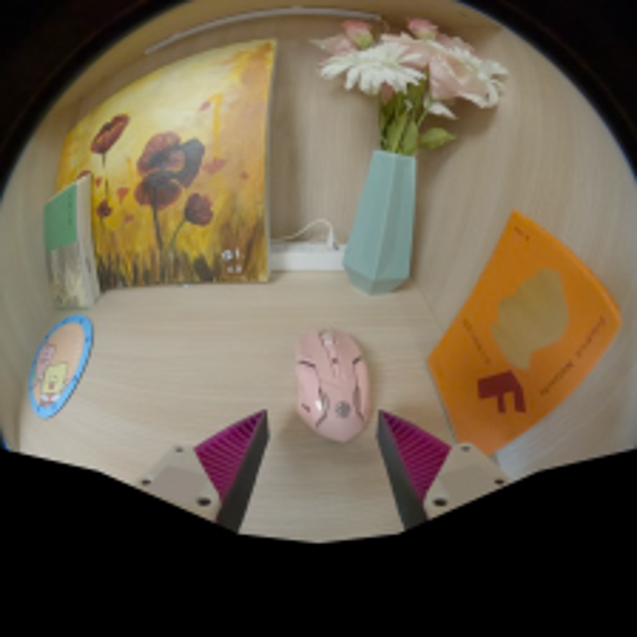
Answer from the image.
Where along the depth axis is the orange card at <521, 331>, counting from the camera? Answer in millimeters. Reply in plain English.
The distance between the lens and the orange card at <521, 331> is 136 mm.
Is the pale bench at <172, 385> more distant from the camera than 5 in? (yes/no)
Yes
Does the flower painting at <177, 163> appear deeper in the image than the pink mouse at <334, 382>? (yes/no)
Yes
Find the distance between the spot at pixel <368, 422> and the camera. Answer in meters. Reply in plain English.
The range from the camera to the spot at pixel <368, 422> is 0.21 m.
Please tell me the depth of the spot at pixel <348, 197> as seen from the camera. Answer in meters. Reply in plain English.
The depth of the spot at pixel <348, 197> is 0.38 m.
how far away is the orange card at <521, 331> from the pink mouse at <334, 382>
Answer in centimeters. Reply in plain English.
Straight-line distance, the pink mouse at <334, 382> to the orange card at <521, 331>: 16 cm.
